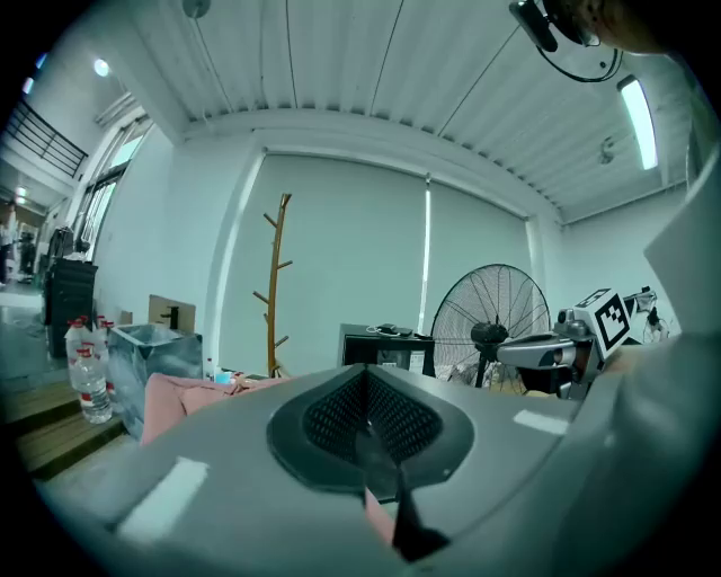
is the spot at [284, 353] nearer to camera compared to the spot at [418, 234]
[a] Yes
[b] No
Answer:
a
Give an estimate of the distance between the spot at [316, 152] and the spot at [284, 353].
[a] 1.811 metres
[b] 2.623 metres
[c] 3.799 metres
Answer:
a
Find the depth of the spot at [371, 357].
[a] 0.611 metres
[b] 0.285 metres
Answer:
a
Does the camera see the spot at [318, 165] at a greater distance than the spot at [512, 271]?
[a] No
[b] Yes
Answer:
b
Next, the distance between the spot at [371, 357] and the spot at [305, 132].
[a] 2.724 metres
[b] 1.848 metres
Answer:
b
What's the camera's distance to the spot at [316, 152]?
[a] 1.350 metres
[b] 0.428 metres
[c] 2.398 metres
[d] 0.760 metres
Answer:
a
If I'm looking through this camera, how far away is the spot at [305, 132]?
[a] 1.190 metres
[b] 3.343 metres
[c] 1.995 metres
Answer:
a
